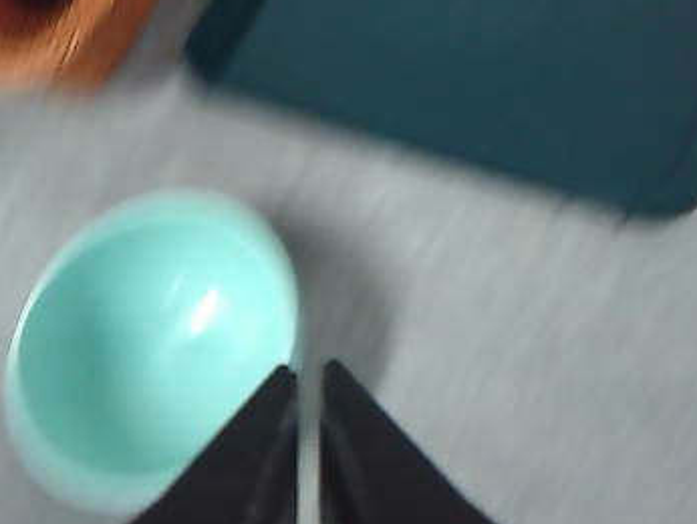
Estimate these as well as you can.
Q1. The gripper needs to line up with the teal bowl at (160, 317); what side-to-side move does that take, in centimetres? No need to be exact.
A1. left by 6

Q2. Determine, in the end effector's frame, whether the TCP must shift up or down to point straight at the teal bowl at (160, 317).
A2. down

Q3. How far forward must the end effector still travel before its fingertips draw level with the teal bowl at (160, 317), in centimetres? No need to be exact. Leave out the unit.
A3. 25

